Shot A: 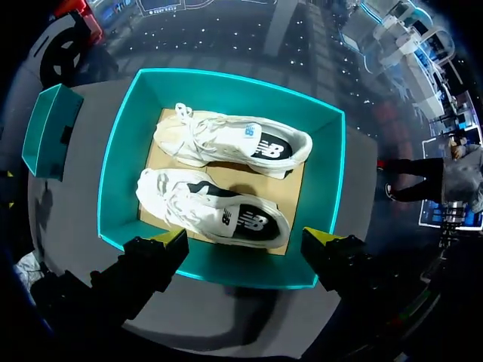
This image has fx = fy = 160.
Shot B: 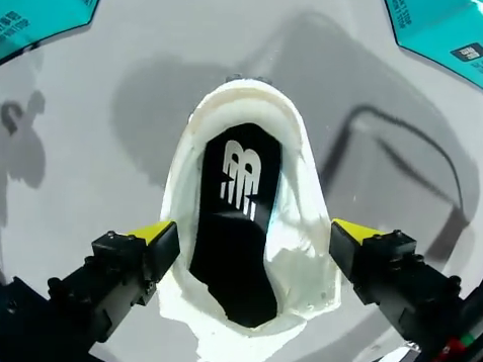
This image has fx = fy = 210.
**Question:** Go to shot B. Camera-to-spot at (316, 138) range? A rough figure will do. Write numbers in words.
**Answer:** One hundred ninety-eight millimetres.

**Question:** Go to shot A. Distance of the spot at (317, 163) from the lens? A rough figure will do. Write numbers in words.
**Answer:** Two hundred ninety-one millimetres.

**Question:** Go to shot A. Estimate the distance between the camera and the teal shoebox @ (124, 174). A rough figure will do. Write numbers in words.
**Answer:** Two hundred thirty-seven millimetres.

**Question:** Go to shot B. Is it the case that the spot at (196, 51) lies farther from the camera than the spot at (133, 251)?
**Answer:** Yes.

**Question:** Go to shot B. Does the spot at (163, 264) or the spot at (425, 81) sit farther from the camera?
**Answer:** The spot at (425, 81).

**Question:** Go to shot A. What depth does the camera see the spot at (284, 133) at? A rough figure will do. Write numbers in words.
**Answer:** Two hundred seventy-one millimetres.

